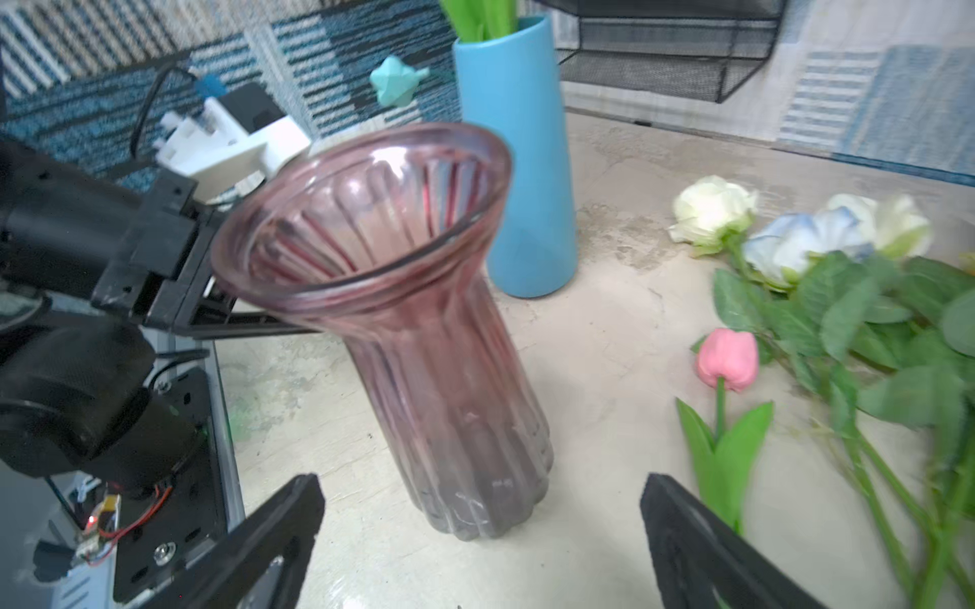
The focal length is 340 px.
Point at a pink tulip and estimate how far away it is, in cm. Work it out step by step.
Pixel: (729, 349)
Endpoints: (724, 381), (733, 331)
Size in the image = sqrt((733 - 724)**2 + (381 - 331)**2) = 51 px
Real size ~ 3.7 cm
Distance = focal length * real size / size in the image = 340 * 3.7 / 51 = 24.7 cm
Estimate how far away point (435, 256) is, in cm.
9.0
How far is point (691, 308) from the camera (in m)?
0.321
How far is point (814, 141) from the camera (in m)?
0.464
